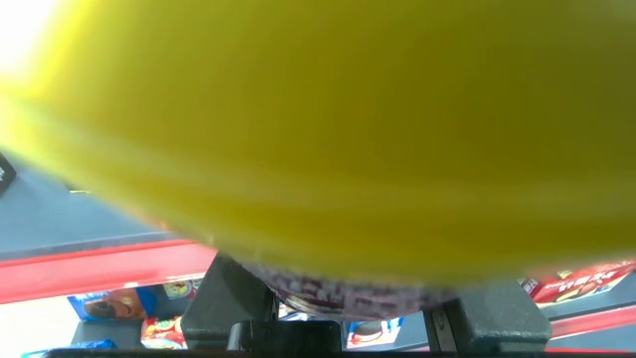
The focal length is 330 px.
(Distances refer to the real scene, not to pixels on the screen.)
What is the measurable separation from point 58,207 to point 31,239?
1.50 inches

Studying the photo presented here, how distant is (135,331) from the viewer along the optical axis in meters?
0.579

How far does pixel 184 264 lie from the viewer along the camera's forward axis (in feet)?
0.970

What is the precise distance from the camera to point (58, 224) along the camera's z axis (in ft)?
0.952

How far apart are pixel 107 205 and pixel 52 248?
56mm

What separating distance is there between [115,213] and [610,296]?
102.7cm

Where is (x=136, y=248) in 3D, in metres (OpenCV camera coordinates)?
(-0.157, 0.057, 0.279)

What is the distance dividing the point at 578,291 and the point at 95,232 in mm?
895

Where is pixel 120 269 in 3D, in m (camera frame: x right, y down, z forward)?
(-0.172, 0.076, 0.281)

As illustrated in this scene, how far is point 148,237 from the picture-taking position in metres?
0.285

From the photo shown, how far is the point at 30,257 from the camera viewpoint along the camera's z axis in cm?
26.9

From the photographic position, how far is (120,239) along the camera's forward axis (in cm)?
28.2

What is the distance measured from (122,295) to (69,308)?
0.131 metres

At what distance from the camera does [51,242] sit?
0.903 ft

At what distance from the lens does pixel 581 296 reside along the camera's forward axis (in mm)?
731

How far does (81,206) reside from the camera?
0.307 m

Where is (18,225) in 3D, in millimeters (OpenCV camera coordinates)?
(-267, 38, 287)

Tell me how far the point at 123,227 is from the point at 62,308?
18.15 inches
